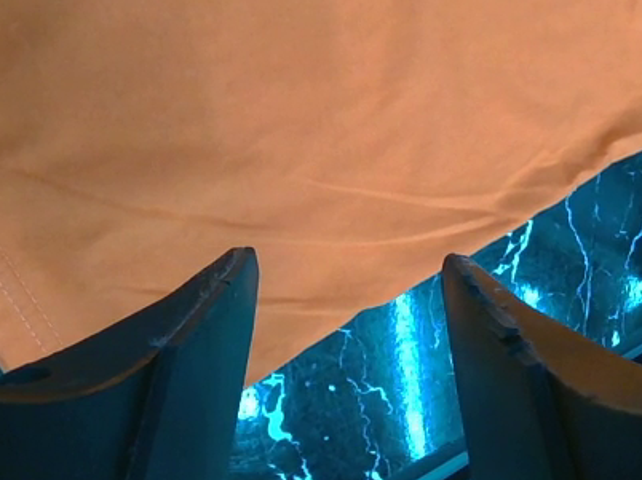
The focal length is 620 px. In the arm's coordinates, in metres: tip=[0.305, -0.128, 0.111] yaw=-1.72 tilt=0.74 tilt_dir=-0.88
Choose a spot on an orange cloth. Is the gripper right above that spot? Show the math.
Orange cloth: pixel (160, 31)
Where the gripper would land: (212, 158)
Gap right in the image ≈ -0.015 m
Gap up in the image ≈ 0.047 m
Image right, in the arm's axes = (cos(yaw), sin(yaw)) = (cos(-1.72), sin(-1.72)) = (-0.149, -0.989)
Image up, in the arm's axes = (-sin(yaw), cos(yaw)) = (0.989, -0.149)
Move = gap right × image right + gap up × image up = -0.015 × (-0.149, -0.989) + 0.047 × (0.989, -0.149) = (0.049, 0.008) m
Goal = tip + move = (0.305, -0.128) + (0.049, 0.008) = (0.354, -0.120) m
Length of the move = √(0.049² + 0.008²) = 0.050 m
Lined up (within 0.02 m)? 0.050 ≥ 0.02, so no
